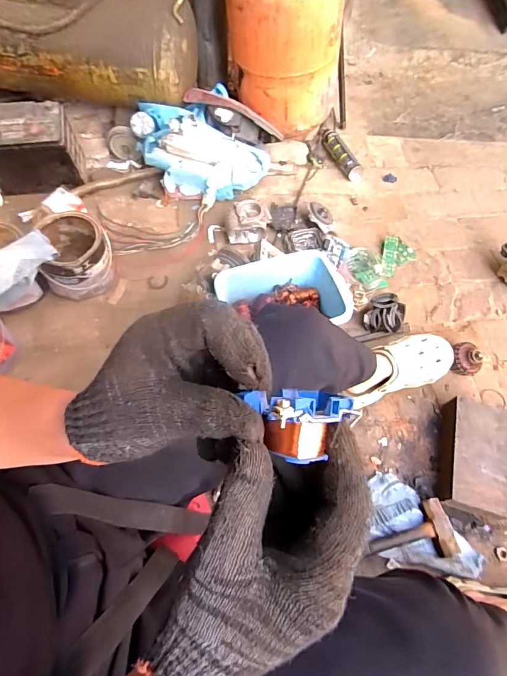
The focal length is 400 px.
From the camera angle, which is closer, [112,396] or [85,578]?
[112,396]

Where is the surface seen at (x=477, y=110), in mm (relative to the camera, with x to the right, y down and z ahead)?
(790, -801, 1381)

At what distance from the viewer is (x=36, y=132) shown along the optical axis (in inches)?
39.42

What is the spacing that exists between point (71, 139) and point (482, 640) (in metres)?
1.282

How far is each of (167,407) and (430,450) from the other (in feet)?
2.609

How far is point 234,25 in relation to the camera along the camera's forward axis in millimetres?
1046

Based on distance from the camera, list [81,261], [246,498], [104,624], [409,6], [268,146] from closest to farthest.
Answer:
1. [246,498]
2. [104,624]
3. [81,261]
4. [268,146]
5. [409,6]

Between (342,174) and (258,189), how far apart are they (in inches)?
10.68

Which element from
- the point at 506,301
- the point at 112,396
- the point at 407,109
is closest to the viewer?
the point at 112,396

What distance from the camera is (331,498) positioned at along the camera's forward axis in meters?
0.196

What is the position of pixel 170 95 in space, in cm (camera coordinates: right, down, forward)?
(-23.1, -68.2, 112.0)

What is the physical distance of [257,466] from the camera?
19.4cm

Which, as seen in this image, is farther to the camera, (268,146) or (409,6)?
(409,6)

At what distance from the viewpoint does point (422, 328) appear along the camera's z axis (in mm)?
996

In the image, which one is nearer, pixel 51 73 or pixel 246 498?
pixel 246 498

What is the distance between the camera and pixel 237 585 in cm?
18.6

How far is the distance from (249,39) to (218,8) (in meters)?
0.234

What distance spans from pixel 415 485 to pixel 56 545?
68.5 centimetres

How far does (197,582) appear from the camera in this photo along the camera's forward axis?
18.9cm

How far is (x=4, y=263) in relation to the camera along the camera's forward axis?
84.1 cm

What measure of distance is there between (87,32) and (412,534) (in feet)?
4.533

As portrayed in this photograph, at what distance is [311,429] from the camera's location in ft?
0.643

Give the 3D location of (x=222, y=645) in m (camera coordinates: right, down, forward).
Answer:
(-0.014, 0.138, 0.181)
